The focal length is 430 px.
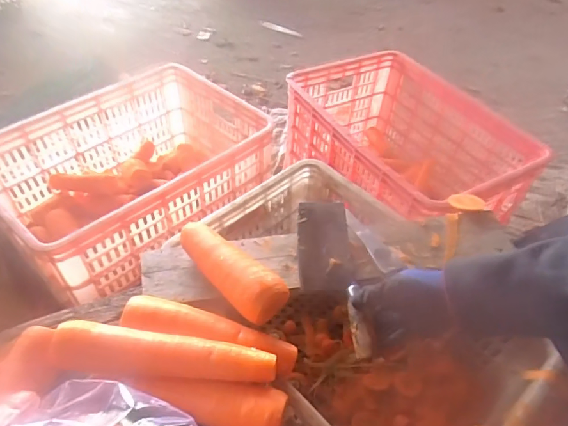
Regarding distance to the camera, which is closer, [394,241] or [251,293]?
[251,293]

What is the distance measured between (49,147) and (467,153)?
96.1cm

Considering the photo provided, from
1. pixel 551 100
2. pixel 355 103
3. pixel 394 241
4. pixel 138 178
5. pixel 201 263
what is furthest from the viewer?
pixel 551 100

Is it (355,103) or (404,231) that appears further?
(355,103)

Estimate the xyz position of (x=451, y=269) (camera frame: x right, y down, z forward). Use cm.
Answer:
(17.8, 6.1, 45.4)

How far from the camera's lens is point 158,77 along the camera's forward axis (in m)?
1.035

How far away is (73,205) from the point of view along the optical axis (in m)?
0.943

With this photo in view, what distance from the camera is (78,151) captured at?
0.989 meters

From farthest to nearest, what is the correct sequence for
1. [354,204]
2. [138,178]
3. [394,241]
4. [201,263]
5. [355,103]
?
[355,103]
[138,178]
[354,204]
[394,241]
[201,263]

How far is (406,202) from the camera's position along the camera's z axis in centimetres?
76.6

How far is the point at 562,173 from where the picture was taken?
4.047ft

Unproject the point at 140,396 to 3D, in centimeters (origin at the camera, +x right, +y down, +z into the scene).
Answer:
(-13.6, 17.4, 40.3)

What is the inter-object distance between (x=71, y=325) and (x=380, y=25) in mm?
1893

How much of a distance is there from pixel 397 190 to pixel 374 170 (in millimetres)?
68

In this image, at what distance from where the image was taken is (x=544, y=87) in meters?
1.484

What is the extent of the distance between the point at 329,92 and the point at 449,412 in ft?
2.555

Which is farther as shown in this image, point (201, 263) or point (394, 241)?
point (394, 241)

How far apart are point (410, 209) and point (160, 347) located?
494mm

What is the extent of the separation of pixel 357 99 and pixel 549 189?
591mm

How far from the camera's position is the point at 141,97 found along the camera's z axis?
1.047 metres

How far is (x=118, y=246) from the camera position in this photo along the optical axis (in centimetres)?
76.7

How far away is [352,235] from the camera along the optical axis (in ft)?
2.163

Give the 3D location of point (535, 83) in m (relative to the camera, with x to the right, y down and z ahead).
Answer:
(0.869, -0.446, 1.490)
